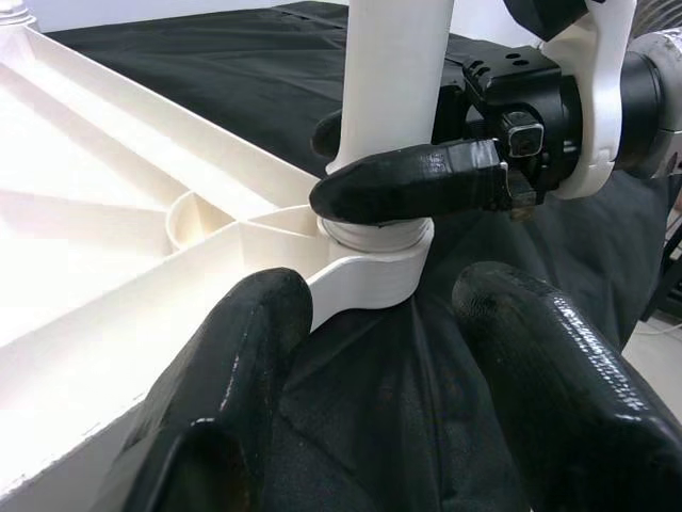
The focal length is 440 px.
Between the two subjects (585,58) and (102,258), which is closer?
(585,58)

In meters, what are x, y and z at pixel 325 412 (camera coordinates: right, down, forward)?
(-0.007, 0.060, 0.168)

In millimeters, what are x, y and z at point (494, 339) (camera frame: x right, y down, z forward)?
(27, 15, 77)

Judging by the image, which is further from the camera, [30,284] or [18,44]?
[18,44]

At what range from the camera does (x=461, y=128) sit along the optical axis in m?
0.181

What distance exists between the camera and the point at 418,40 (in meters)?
0.147

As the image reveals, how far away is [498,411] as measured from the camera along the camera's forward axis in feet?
0.248

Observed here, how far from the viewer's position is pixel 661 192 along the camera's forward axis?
1.059 ft

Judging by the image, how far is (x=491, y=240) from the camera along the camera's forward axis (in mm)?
257

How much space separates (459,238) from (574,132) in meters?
0.106

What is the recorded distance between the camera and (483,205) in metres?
0.156

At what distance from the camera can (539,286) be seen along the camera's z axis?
0.078 metres

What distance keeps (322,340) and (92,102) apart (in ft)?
0.855

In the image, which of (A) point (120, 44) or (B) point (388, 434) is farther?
(A) point (120, 44)

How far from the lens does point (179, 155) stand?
0.263m

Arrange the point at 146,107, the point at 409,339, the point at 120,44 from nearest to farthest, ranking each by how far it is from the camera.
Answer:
the point at 409,339 < the point at 146,107 < the point at 120,44

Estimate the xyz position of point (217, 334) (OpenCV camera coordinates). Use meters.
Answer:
(-0.019, 0.012, 0.067)

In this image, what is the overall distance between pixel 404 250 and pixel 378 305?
0.101 feet

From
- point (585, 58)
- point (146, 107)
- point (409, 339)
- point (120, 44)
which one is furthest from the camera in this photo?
point (120, 44)

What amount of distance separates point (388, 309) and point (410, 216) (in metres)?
0.066

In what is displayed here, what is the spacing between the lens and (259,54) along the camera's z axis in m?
0.483

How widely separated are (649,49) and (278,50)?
16.66 inches

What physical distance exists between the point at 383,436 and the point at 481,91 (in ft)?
0.432
